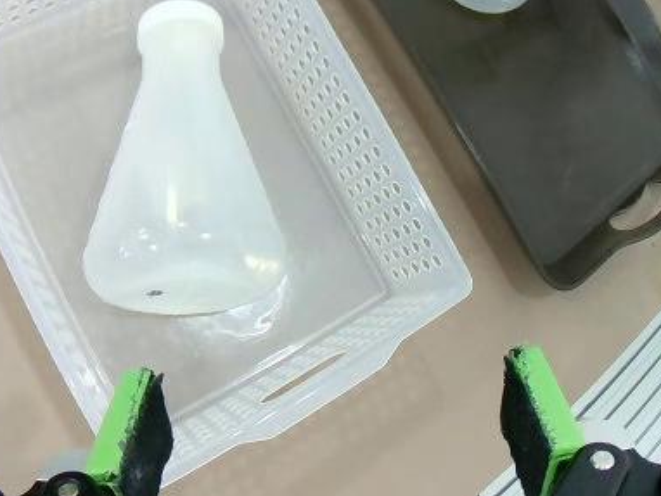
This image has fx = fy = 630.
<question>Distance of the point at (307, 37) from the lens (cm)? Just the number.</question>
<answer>35.3</answer>
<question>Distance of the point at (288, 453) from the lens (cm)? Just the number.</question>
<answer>37.4</answer>
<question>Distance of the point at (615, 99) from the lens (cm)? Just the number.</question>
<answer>51.3</answer>
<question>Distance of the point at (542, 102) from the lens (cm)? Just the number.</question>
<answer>48.0</answer>
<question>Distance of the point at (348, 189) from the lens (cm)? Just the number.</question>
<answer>39.6</answer>
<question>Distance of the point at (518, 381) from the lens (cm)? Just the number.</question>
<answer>13.1</answer>
